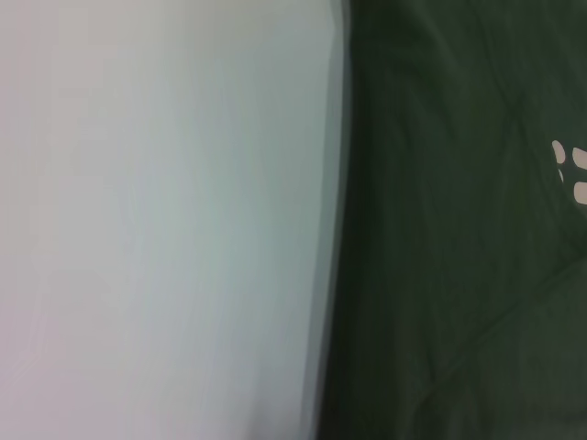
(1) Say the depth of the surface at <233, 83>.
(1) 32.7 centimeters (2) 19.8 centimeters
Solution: 2
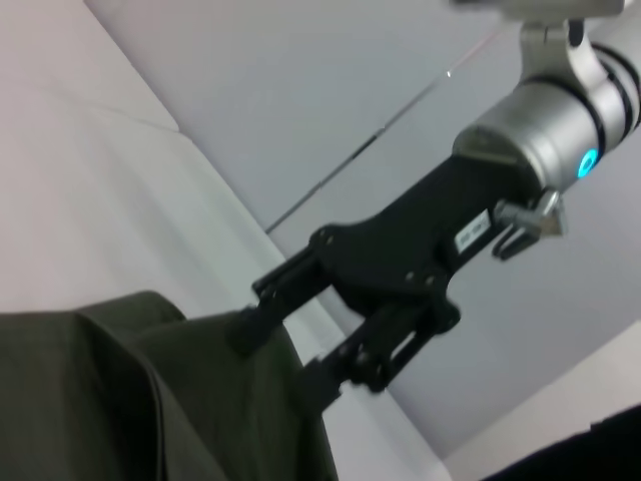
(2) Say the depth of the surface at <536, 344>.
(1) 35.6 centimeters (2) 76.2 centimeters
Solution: 2
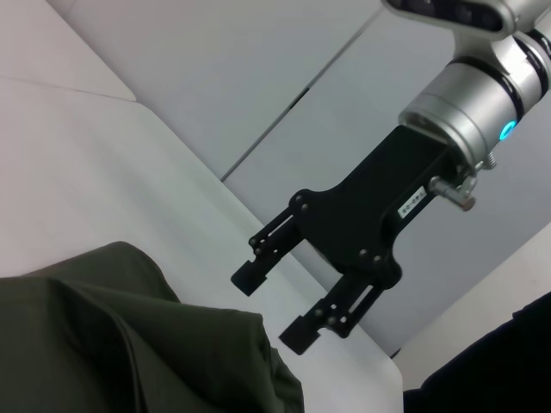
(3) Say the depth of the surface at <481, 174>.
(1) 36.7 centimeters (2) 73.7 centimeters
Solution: 2
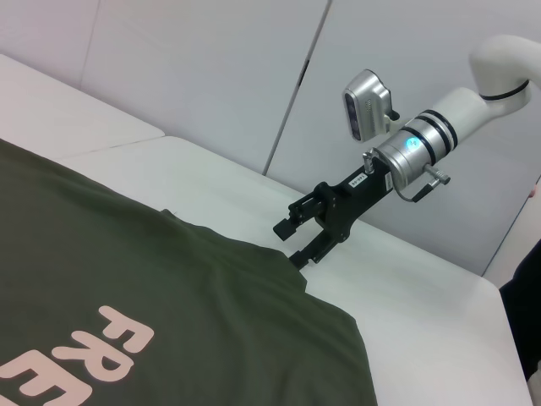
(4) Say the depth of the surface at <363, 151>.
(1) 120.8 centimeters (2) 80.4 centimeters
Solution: 2
